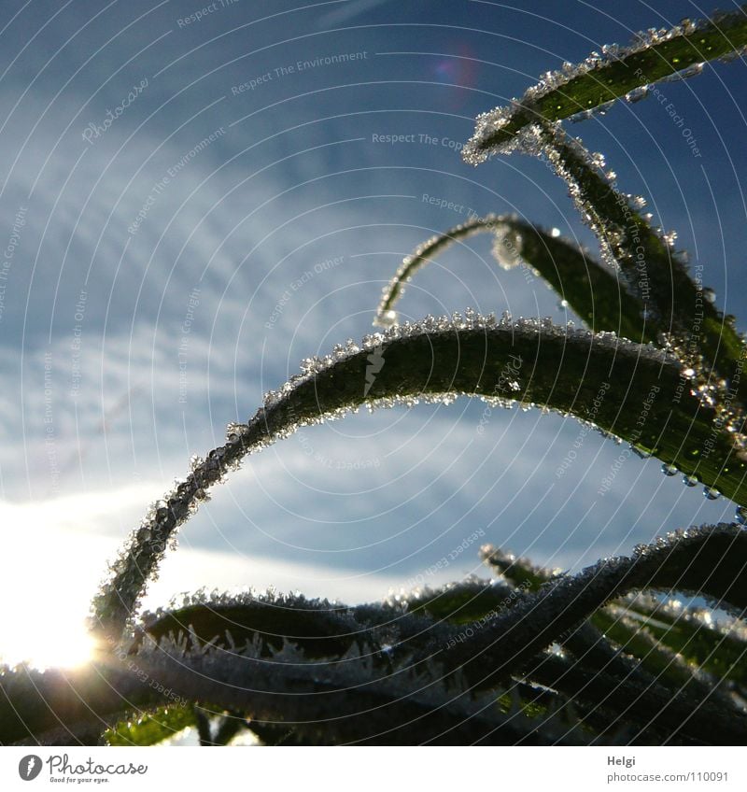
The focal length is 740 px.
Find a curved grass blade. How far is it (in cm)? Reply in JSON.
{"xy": [542, 262], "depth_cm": 7.7}
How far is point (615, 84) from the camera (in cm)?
7.4
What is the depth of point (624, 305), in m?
0.074
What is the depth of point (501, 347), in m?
0.062
